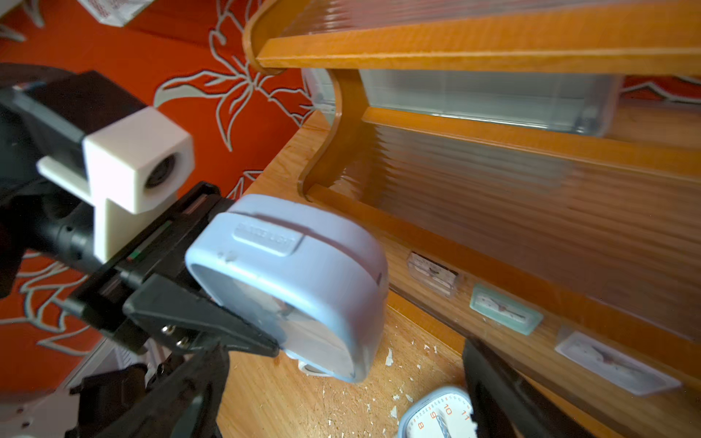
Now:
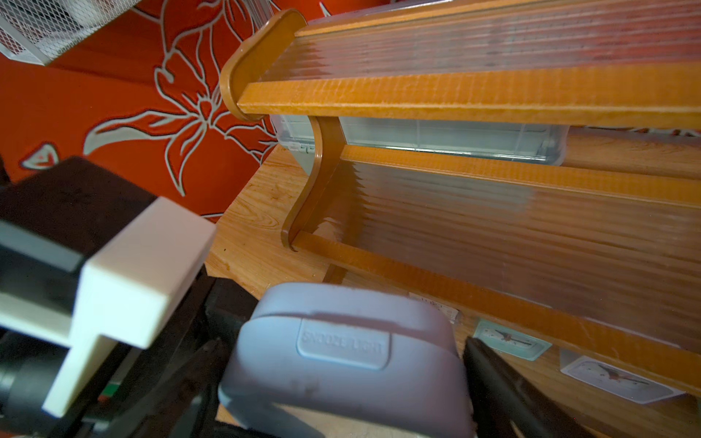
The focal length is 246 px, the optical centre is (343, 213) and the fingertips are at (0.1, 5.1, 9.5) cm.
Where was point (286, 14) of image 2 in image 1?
out of view
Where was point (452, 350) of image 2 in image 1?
[364, 265]
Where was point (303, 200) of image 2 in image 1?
[319, 155]
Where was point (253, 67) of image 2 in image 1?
[273, 24]
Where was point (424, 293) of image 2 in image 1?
[426, 253]
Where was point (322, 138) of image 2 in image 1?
[342, 97]
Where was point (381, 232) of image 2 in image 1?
[402, 197]
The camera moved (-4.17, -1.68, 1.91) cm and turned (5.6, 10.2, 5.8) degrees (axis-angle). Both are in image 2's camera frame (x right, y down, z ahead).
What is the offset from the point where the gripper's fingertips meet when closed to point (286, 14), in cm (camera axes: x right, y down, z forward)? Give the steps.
Match in image 1: out of view, so can't triangulate
Depth by eye ≈ 20.4 cm
Right of the camera ≈ -4.7 cm
Down from the camera ≈ -15.4 cm
From the fingertips = (right, down, depth) - fingertips = (-4.7, -15.4, 20.4) - (0.1, 5.1, 9.5) = (-4.8, -20.5, 10.9) cm
Between the fingers? no
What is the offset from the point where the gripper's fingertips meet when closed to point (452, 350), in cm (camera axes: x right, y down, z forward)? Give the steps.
Match in image 1: (364, 265)
Lens distortion: small
Without the rotation = (364, 265) rotated by (-5.6, -10.2, -5.8) degrees = (327, 290)
Disparity in x = 327 - 452 = -125 px
Pixels from centre = 327 - 343 = -16 px
Depth = (focal length · move right - pixels from centre · move ahead) / disparity = (246 · (-4.17) - (-16) · 1.91) / (-125) = (-1025.82 - (-30.56)) / (-125) = -995.26 / (-125) = 8.0 cm
Right of the camera ≈ 3.6 cm
Down from the camera ≈ 4.2 cm
From the fingertips = (right, down, depth) - fingertips = (3.6, 4.2, 8.0) - (0.1, 5.1, 9.5) = (3.5, -0.9, -1.5) cm
Between the fingers? maybe
